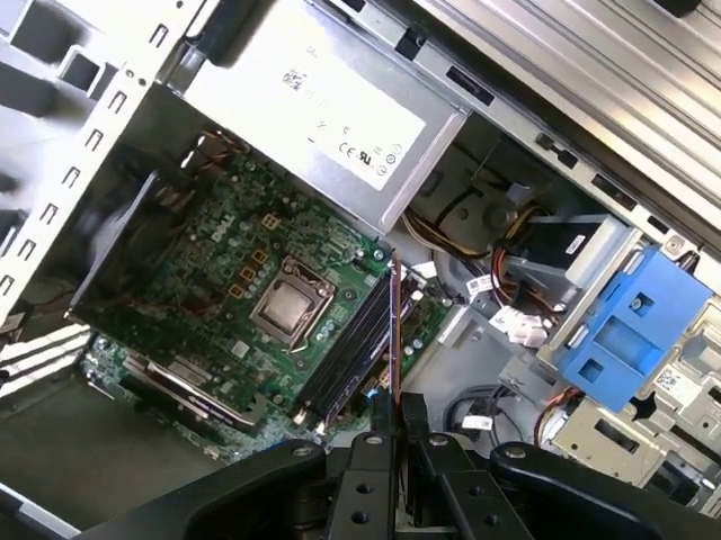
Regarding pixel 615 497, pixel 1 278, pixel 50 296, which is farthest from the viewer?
pixel 50 296

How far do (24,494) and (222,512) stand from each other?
24.6 centimetres

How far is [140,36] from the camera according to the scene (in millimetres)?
212

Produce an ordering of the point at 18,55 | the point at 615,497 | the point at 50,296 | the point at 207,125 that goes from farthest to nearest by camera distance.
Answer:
1. the point at 18,55
2. the point at 207,125
3. the point at 50,296
4. the point at 615,497

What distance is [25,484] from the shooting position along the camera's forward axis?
28.0 cm

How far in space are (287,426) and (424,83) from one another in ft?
1.01

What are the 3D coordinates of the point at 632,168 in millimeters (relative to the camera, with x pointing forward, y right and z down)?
(221, 136, -53)

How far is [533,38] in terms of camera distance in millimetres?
374

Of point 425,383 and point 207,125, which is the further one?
point 425,383

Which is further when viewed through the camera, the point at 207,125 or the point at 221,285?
the point at 221,285

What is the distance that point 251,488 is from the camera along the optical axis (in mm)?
92

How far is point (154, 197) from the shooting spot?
25.5 cm

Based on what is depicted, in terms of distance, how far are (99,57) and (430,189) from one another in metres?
0.28

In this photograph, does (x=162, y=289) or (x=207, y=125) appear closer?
(x=207, y=125)

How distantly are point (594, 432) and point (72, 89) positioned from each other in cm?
46.7

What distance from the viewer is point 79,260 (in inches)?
9.63

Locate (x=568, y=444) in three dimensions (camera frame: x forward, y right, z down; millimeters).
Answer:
(249, 117, 96)

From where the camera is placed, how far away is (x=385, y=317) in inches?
14.82

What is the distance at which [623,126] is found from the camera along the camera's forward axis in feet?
1.25

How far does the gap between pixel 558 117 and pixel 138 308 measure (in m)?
0.35

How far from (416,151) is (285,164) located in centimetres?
6.9

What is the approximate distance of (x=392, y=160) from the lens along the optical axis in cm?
23.4

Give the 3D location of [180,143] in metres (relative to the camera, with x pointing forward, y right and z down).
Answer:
(0.298, -0.121, -0.088)
